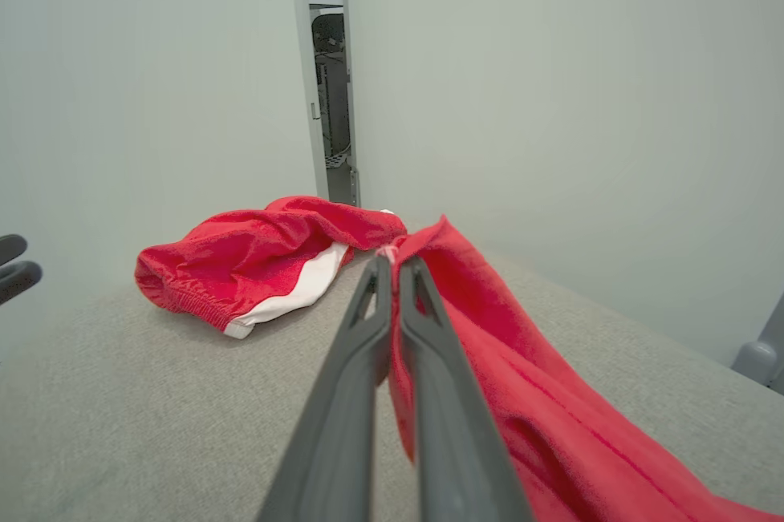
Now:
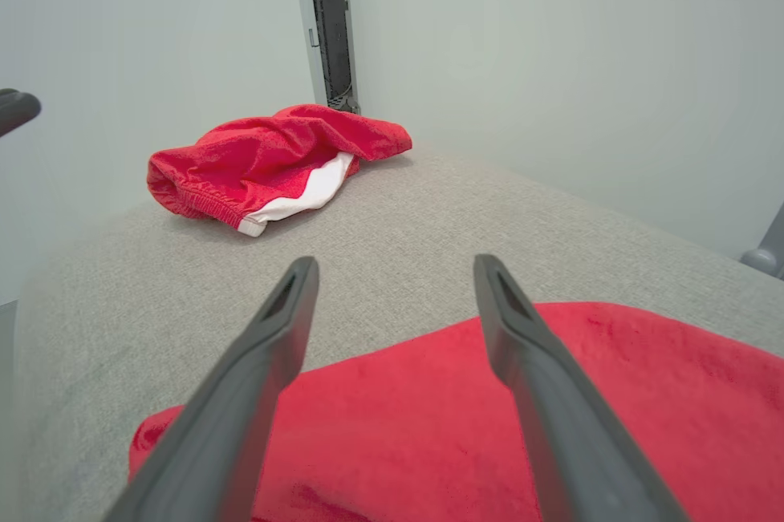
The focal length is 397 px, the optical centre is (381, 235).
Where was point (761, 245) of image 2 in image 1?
[761, 338]
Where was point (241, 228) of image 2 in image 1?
[228, 331]
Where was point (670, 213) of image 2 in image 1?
[667, 299]
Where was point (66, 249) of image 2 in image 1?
[45, 338]
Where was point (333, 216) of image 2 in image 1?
[324, 314]
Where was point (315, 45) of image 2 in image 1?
[317, 117]
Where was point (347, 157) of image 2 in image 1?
[342, 248]
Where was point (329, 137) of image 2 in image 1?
[323, 229]
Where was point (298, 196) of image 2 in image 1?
[289, 291]
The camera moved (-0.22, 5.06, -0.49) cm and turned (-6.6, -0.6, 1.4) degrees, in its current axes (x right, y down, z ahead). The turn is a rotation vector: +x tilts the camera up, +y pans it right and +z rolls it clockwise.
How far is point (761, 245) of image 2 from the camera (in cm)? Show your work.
Same point in image 1: (761, 338)
Lens distortion: too large to triangulate
Depth by eye ≈ 51.1 cm
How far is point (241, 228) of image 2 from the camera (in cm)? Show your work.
Same point in image 1: (228, 331)
Lens distortion: small
Without the rotation = (228, 331) rotated by (6.6, 0.6, -1.4) degrees = (238, 287)
Disparity in y = 287 - 228 = 59 px
Pixels from centre = 287 - 235 = 52 px
Depth = (focal length · move down - pixels from centre · move ahead) / disparity = (397 · 5.06 - 52 · (-0.49)) / 59 = (2008.82 - (-25.48)) / 59 = 2034.3 / 59 = 34.5 cm
